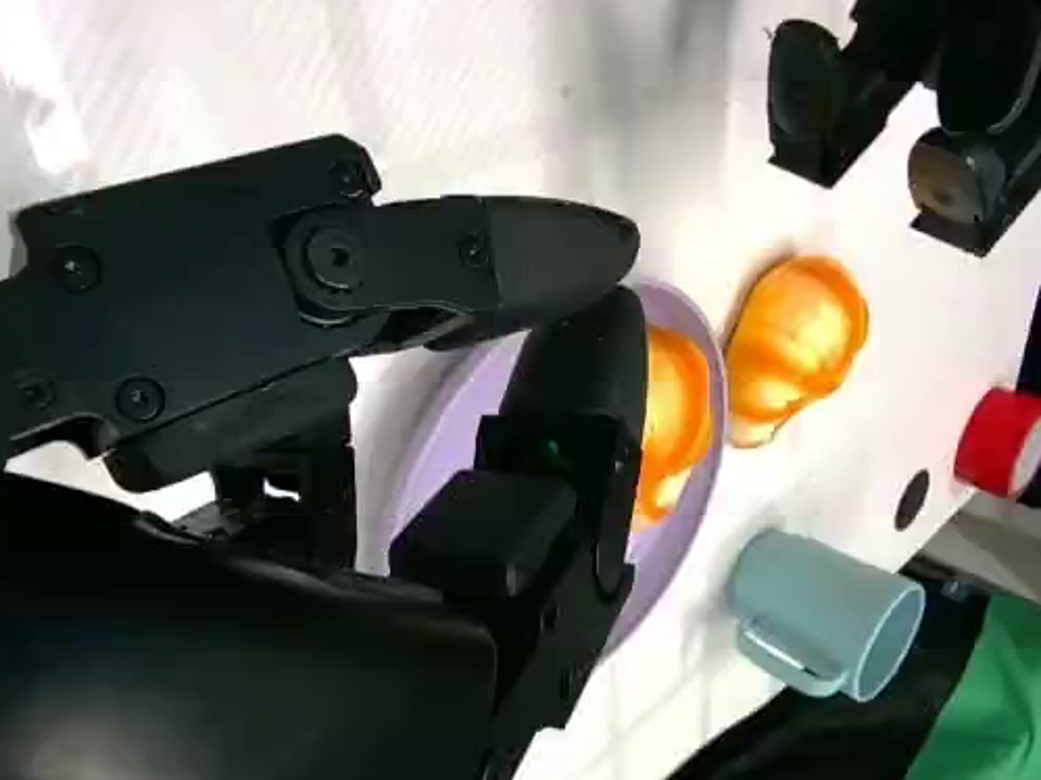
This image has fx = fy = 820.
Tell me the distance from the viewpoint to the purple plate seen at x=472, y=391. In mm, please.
305 mm
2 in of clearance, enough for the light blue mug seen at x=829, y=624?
nope
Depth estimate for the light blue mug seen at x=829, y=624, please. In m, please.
0.469 m
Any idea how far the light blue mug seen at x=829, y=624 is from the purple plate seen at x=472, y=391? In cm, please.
28.4 cm
